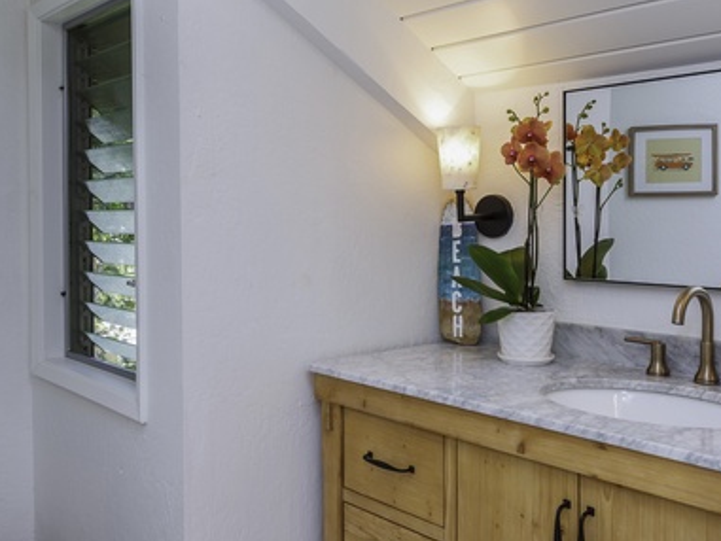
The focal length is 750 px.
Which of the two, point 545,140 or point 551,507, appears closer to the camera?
point 551,507

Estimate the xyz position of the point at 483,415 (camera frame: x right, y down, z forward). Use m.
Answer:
(0.23, 0.27, 1.45)

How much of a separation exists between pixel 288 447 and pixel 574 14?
119 cm

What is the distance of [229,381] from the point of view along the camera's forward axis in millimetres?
1671

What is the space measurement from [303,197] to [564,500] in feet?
2.85

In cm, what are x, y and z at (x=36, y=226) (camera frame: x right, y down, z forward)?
(-95, -13, 217)

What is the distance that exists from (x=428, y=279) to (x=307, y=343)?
455 mm

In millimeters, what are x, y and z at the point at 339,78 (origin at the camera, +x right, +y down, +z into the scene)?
(-54, -477, 1838)

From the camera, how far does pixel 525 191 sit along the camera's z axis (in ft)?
6.66

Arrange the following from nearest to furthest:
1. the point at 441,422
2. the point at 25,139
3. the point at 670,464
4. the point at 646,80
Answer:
the point at 670,464 → the point at 441,422 → the point at 646,80 → the point at 25,139

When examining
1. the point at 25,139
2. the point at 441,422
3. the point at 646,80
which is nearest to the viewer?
the point at 441,422

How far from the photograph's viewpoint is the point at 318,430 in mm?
1873

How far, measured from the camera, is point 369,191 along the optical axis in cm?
194

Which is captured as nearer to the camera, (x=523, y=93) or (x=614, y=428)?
(x=614, y=428)

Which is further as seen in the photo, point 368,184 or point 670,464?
point 368,184

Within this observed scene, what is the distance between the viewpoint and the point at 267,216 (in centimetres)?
171

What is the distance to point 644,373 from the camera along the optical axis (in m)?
1.78

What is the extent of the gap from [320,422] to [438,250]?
1.96ft

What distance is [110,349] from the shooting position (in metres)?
2.06

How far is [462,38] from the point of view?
74.4 inches

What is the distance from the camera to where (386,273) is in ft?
6.55

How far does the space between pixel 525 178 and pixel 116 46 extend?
1.17 m

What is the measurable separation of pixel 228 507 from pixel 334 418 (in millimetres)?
309
